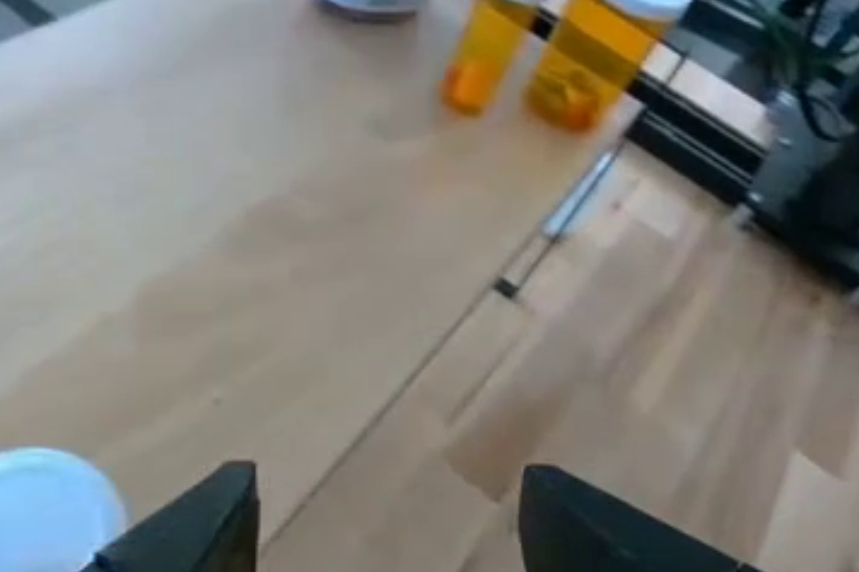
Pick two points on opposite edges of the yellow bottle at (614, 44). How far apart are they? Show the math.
Actual size ≈ 3.8 cm
Edges: (561, 18), (643, 59)
Apparent size = √((643 - 561)² + (59 - 18)²) = 92 px
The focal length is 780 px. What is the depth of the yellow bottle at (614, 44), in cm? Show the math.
Depth = focal length · actual size / apparent size = 780 · 3.8 / 92 = 32.2 cm
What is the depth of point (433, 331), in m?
0.261
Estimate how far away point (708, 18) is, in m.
2.464
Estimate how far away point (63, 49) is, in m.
0.298
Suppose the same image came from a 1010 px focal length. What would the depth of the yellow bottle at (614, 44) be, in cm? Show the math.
Depth = focal length · actual size / apparent size = 1010 · 3.8 / 92 = 41.7 cm
